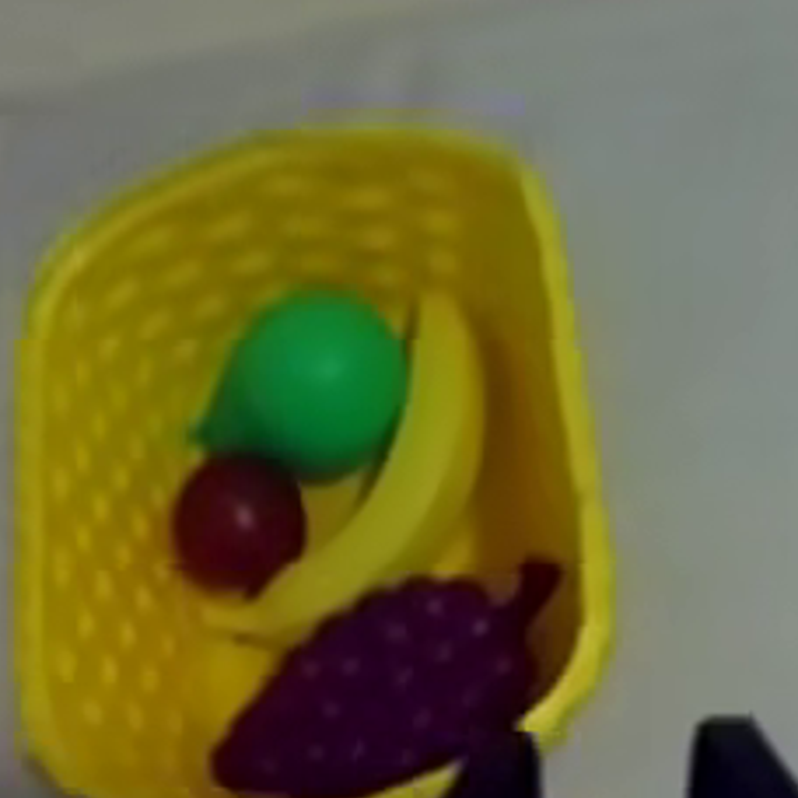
So how far is the banana at column 421, row 456 from the basket at column 106, row 334? Use a full sentence.
Answer: Measured point to point, the banana and the basket are 12.2 cm apart.
the small red fruit, width
Use a full sentence.
Answer: The breadth of the small red fruit is about 4.9 cm.
For a two-finger grasp, how wide is the green pear? Use a full sentence.
Answer: The real-world width of the green pear is close to 6.6 cm.
